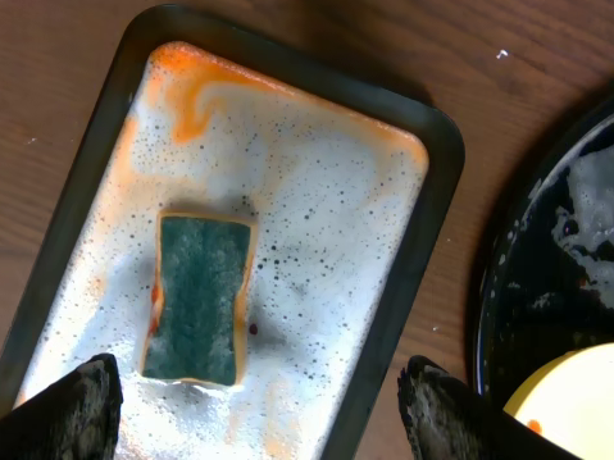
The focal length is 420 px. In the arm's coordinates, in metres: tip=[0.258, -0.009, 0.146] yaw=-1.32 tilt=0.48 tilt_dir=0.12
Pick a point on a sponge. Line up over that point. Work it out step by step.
Sponge: at (200, 296)
Spot straight below the gripper: (241, 297)
Error right in the picture ≈ -0.022 m
Error up in the picture ≈ 0.000 m
Picture right, in the arm's axes = (cos(yaw), sin(yaw)) = (cos(-1.32), sin(-1.32)) = (0.248, -0.969)
Picture up, in the arm's axes = (-sin(yaw), cos(yaw)) = (0.969, 0.248)
Move = error right × picture right + error up × picture up = -0.022 × (0.248, -0.969) + 0.000 × (0.969, 0.248) = (-0.005, 0.021) m
Goal = tip + move = (0.258, -0.009) + (-0.005, 0.021) = (0.253, 0.012) m
Distance to move = √((-0.005)² + 0.021²) = 0.022 m
Lined up to begin with (within 0.02 m)? 0.022 ≥ 0.02, so no
